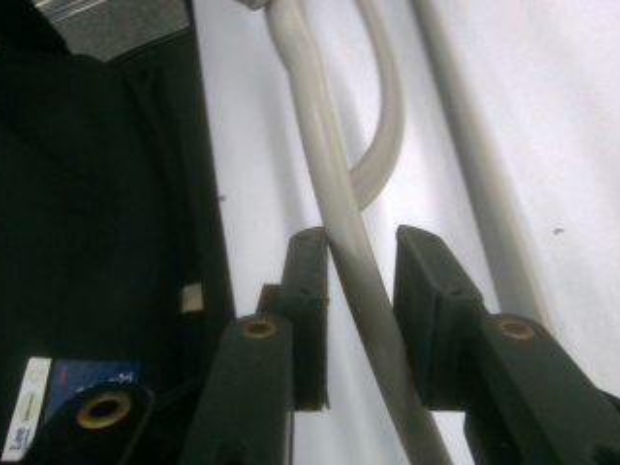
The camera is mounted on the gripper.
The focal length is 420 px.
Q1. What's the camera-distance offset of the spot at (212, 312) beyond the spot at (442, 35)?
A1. Roughly 6.0 centimeters

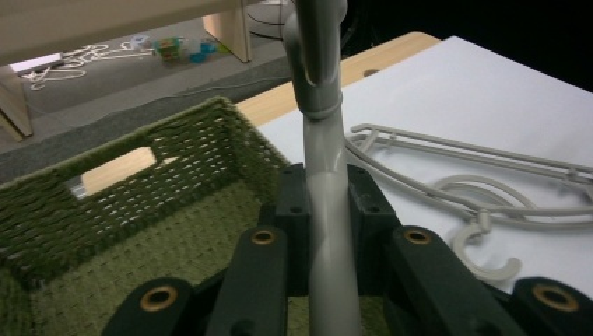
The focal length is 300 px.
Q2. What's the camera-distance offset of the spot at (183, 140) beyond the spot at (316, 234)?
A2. Roughly 24.4 centimeters

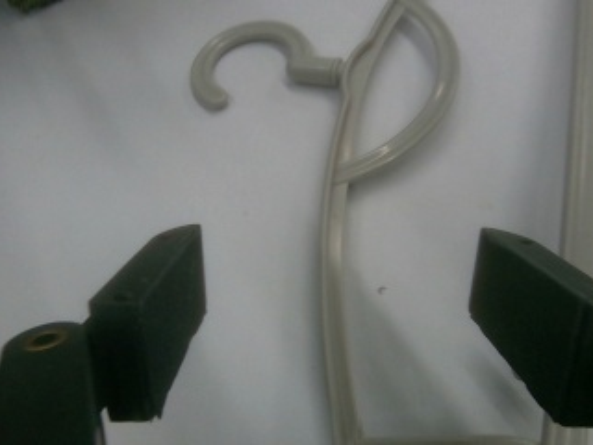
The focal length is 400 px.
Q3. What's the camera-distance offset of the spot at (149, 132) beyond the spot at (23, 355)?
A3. Roughly 13.8 centimeters

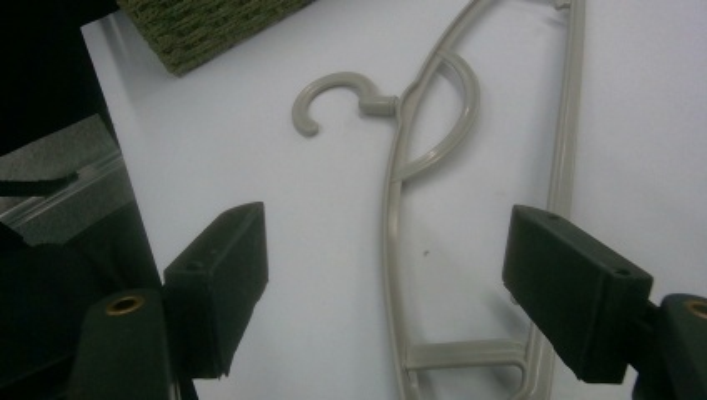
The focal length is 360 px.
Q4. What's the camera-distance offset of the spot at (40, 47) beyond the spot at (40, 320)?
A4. Roughly 82.4 centimeters

